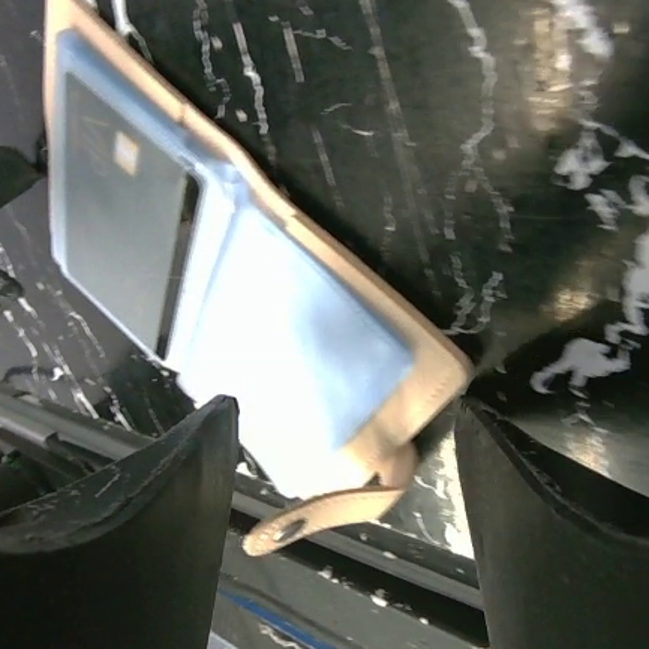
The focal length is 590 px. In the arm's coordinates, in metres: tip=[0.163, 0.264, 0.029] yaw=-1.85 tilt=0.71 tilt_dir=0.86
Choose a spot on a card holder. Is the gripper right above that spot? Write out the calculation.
Card holder: at (336, 369)
Going straight down, the gripper lands at: (371, 395)
Gap right in the image ~ -0.012 m
Gap up in the image ~ 0.004 m
Image right, in the arm's axes = (cos(yaw), sin(yaw)) = (cos(-1.85), sin(-1.85)) = (-0.276, -0.961)
Image up, in the arm's axes = (-sin(yaw), cos(yaw)) = (0.961, -0.276)
Move = gap right * image right + gap up * image up = -0.012 * (-0.276, -0.961) + 0.004 * (0.961, -0.276) = (0.007, 0.010) m
New position = tip + move = (0.163, 0.264) + (0.007, 0.010) = (0.170, 0.274) m
Length of the move = sqrt(0.007**2 + 0.010**2) = 0.012 m
Lined up (within 0.02 m)? 0.012 < 0.02, so yes
